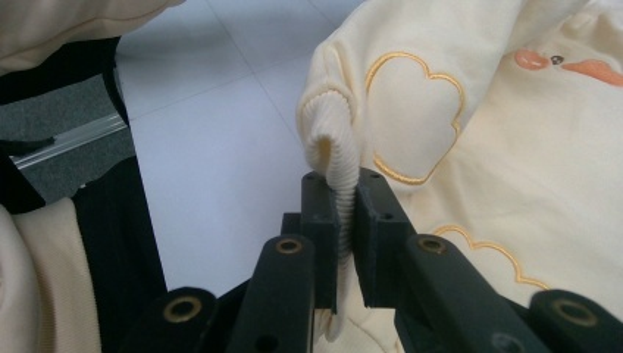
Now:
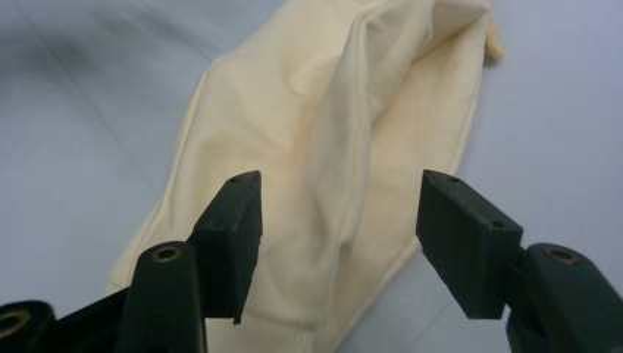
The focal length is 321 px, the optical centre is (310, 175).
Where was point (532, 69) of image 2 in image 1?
out of view
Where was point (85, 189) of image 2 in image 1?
[269, 184]
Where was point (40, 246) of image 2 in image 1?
[228, 231]
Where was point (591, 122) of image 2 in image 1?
out of view
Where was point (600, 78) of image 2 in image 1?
out of view
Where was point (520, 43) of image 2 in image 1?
out of view
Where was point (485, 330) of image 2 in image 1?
out of view
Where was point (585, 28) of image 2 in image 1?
out of view
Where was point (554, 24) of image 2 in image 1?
out of view
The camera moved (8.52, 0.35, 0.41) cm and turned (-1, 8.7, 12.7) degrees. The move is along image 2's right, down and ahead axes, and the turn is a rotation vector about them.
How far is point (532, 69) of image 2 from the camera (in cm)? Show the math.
Same point in image 1: out of view, so can't triangulate
Depth ≈ 22.7 cm
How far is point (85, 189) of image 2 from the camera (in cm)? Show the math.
Same point in image 1: (269, 184)
Lens distortion: small
Corrected for the turn = (269, 184) rotated by (1, -8.7, -12.7) degrees = (221, 193)
Parallax in x = 221 − 85 = 136 px
Pixels from centre = 221 − 310 = -89 px
Depth = (focal length × move right − pixels from centre × move ahead) / parallax = (321 × 8.52 − (-89) × 0.41) / 136 = (2734.92 − (-36.49)) / 136 = 2771.41 / 136 = 20.4 cm
